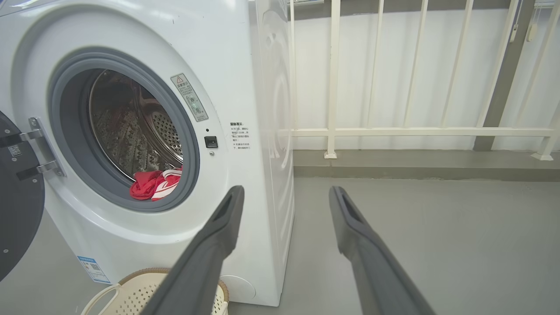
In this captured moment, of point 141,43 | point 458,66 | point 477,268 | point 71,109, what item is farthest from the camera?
point 458,66

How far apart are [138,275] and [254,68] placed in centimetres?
56.9

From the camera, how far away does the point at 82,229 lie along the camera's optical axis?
543 millimetres

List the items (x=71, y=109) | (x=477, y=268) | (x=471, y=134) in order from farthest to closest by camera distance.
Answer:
(x=471, y=134) > (x=477, y=268) > (x=71, y=109)

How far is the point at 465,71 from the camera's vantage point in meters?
1.113

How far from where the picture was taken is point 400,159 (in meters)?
1.222

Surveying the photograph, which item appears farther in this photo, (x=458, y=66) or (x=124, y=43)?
(x=458, y=66)

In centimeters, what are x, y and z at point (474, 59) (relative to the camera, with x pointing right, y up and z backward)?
(104.8, 61.2, -108.4)

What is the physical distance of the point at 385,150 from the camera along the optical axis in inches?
53.58

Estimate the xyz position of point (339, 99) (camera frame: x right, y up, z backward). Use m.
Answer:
(0.362, 0.444, -1.254)

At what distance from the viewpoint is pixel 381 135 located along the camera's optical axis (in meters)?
1.342

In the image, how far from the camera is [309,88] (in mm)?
1240

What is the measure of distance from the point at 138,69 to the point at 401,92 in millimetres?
1270

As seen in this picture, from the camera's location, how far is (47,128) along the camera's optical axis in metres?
0.445

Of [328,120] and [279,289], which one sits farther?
[328,120]

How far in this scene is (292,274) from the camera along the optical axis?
677 mm

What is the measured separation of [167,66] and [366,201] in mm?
939

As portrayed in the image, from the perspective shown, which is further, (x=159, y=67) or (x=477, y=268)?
(x=477, y=268)

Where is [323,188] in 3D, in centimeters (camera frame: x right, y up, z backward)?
(23.8, -7.5, -113.4)

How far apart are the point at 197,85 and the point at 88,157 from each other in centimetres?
36.8

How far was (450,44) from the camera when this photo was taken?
41.10 inches

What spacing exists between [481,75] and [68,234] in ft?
6.217

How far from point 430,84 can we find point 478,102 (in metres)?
0.319
